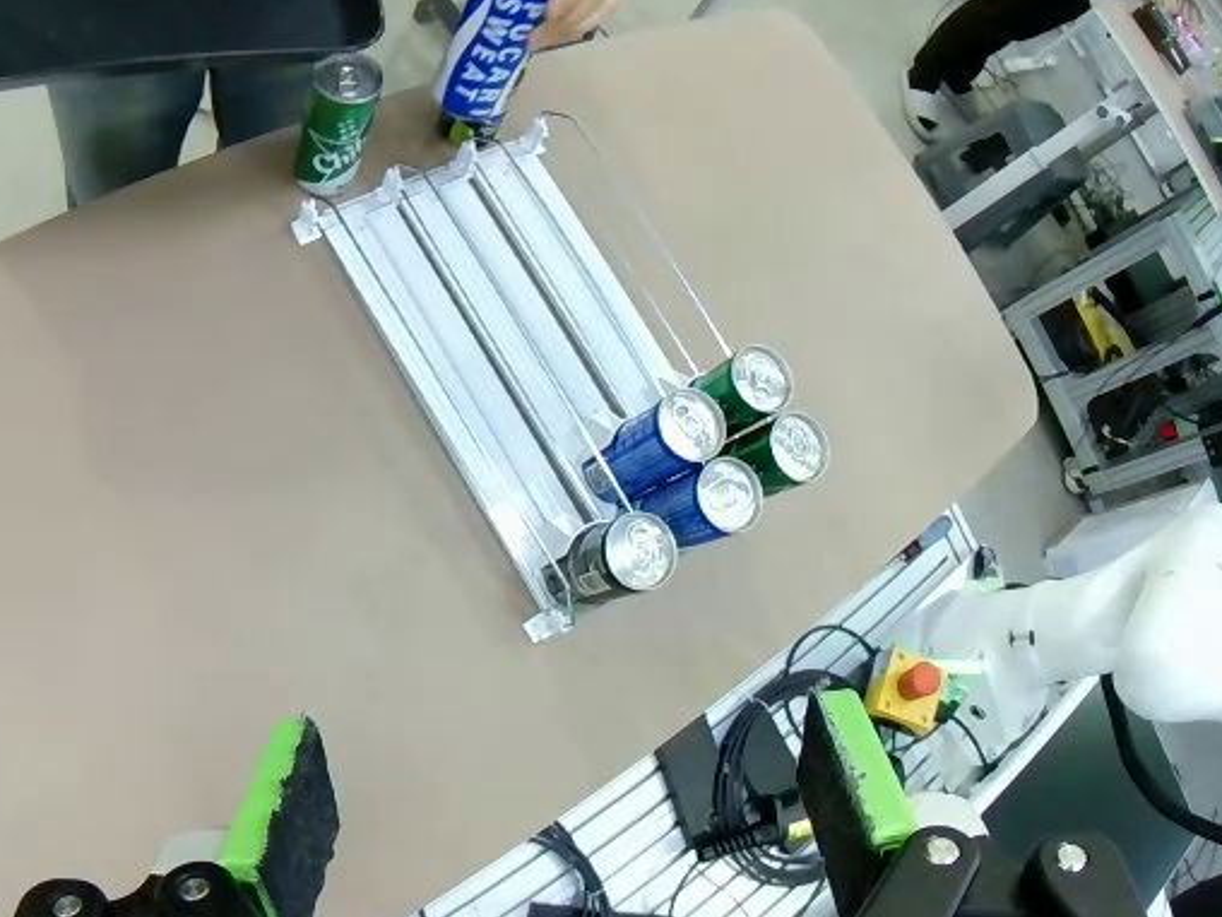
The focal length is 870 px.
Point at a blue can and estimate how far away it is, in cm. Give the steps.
Position in the image: (662, 444)
Opposite edges: (635, 417), (672, 477)
Apparent span = √((672 - 635)² + (477 - 417)²) = 70 px
Actual span ≈ 4.9 cm
Depth = focal length · actual span / apparent span = 870 · 4.9 / 70 = 60.9 cm
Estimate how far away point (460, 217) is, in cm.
71.2
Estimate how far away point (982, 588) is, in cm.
95.8
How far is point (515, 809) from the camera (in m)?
0.622
